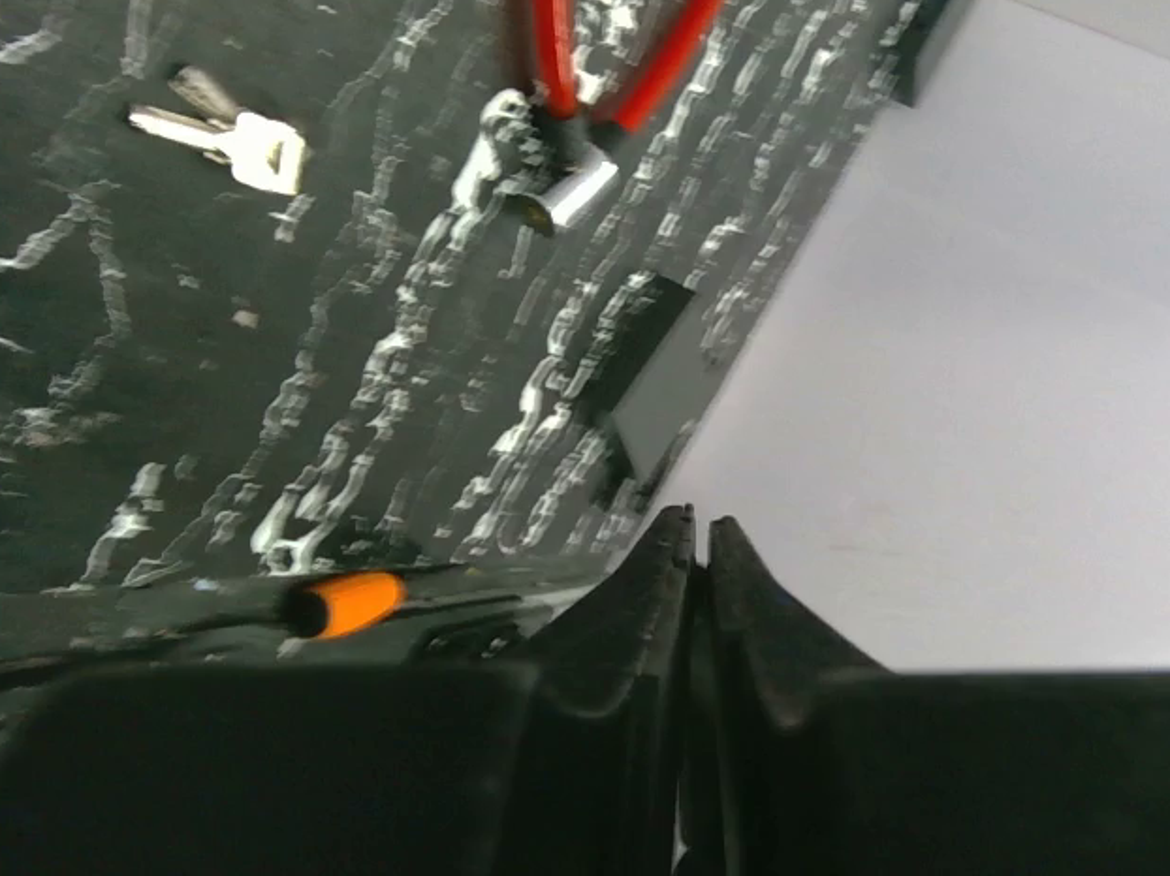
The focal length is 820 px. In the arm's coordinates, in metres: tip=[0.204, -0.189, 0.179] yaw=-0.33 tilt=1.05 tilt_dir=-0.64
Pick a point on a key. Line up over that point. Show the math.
Key: at (262, 147)
Where the gripper would land: (76, 165)
Gap right in the picture: about 0.039 m
Gap up in the picture: about -0.029 m (measured in the arm's xy plane; from this camera angle, the point appears above the landing spot)
Picture right, in the arm's axes = (cos(yaw), sin(yaw)) = (cos(-0.33), sin(-0.33)) = (0.946, -0.324)
Picture up, in the arm's axes = (-sin(yaw), cos(yaw)) = (0.324, 0.946)
Move = gap right * picture right + gap up * picture up = 0.039 * (0.946, -0.324) + (-0.029) * (0.324, 0.946) = (0.027, -0.040) m
Goal = tip + move = (0.204, -0.189) + (0.027, -0.040) = (0.231, -0.229) m
Distance to move = sqrt(0.027^2 + (-0.040)^2) = 0.048 m
Lined up before the move (within 0.02 m)? 0.048 >= 0.02, so no
